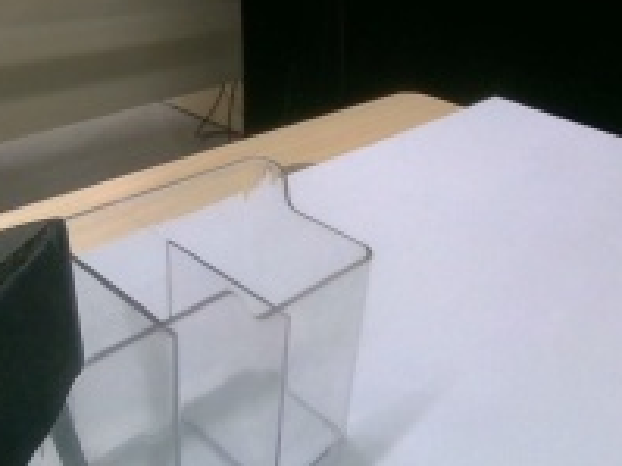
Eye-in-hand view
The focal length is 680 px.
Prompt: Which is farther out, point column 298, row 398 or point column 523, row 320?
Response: point column 523, row 320

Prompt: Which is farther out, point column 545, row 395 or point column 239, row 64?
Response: point column 239, row 64

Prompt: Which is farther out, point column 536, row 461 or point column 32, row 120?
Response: point column 32, row 120

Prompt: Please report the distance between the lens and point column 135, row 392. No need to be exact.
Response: 166 millimetres

